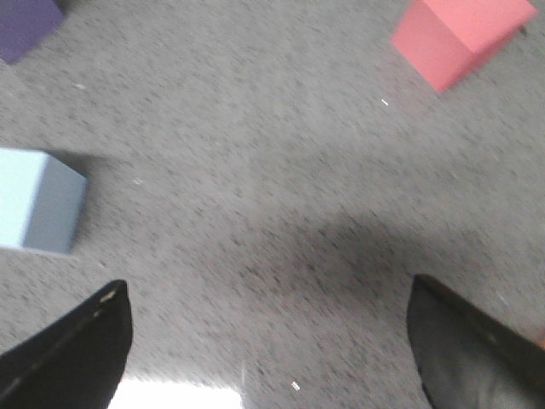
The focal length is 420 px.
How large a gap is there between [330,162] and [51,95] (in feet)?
0.746

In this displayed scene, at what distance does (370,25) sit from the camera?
358mm

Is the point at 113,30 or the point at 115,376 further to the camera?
the point at 113,30

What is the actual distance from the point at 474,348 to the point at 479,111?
302 mm

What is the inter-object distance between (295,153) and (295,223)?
0.055 meters

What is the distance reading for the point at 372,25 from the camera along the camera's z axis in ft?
1.174

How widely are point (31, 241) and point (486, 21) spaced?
332 millimetres

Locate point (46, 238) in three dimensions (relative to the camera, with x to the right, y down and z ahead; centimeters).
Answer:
(-14.5, 2.8, 27.4)

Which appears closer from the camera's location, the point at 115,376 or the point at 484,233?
the point at 115,376

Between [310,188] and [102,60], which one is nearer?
[310,188]

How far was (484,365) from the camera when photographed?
81mm

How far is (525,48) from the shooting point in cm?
35.6

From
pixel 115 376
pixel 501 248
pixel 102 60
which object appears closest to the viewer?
pixel 115 376

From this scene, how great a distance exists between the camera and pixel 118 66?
1.126ft

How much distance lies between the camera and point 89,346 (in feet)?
0.299

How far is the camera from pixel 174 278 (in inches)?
11.92

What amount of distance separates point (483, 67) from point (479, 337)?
32.7 cm

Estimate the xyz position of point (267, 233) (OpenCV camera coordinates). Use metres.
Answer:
(-0.001, 0.029, 0.312)

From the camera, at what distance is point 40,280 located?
30.0 centimetres

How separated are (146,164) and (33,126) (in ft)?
0.306

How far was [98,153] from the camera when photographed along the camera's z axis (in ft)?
1.065

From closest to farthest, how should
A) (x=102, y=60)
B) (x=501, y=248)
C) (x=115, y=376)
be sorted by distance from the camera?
1. (x=115, y=376)
2. (x=501, y=248)
3. (x=102, y=60)

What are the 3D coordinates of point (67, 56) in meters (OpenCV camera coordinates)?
(-0.165, -0.112, 0.345)
